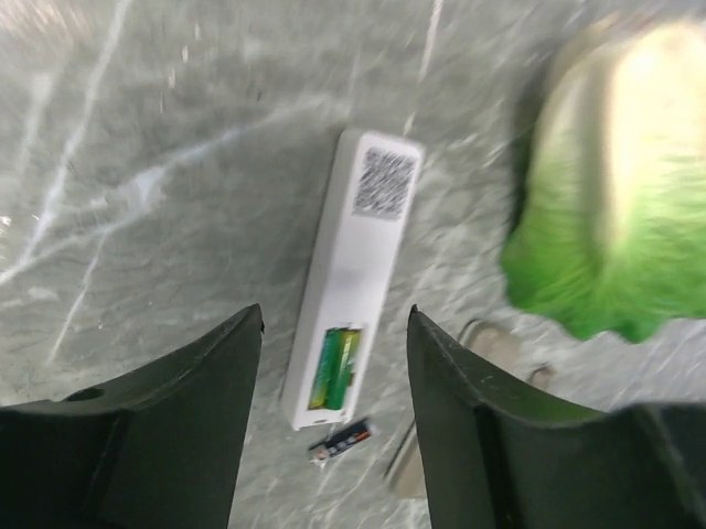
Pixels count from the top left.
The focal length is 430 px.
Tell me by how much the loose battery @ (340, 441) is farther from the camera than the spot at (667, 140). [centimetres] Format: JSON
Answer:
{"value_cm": 7.5}
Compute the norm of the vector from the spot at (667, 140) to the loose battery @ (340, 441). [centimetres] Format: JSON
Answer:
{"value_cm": 22.5}
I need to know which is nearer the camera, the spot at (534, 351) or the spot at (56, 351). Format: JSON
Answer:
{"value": "spot at (56, 351)"}
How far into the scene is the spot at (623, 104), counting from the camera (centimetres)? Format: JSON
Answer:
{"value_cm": 17.8}
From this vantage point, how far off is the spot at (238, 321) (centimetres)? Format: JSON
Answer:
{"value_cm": 12.6}
